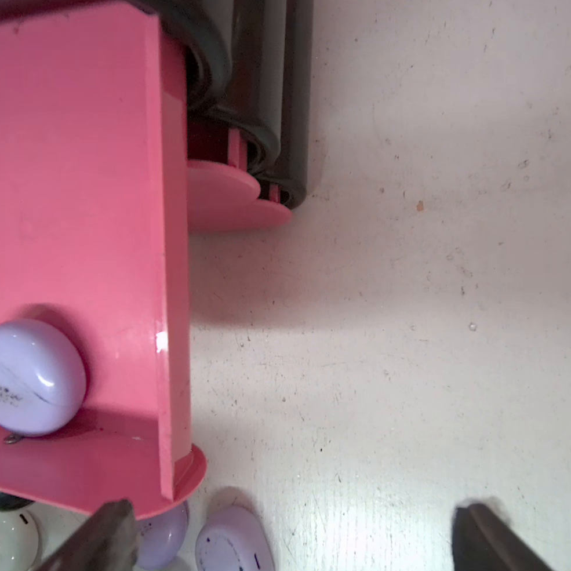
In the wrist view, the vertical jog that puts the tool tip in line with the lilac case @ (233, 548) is 141 mm down.
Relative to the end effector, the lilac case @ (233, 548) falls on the left.
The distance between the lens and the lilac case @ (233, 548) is 237 mm.
